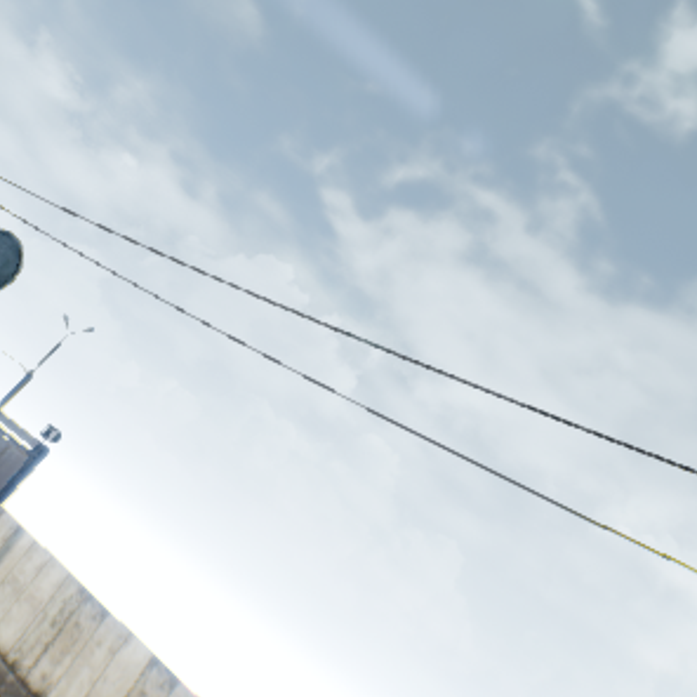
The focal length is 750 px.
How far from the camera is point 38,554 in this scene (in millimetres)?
28640

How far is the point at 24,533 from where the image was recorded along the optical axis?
29466 millimetres

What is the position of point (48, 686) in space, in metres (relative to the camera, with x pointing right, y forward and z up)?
(-9.11, 25.51, -9.71)

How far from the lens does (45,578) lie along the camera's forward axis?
1099 inches

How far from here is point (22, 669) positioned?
26.2 meters

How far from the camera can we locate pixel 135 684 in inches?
961

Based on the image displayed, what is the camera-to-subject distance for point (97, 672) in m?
25.1

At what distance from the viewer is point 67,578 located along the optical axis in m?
27.5

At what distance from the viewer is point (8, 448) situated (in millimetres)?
32661

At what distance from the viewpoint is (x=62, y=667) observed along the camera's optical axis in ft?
84.3
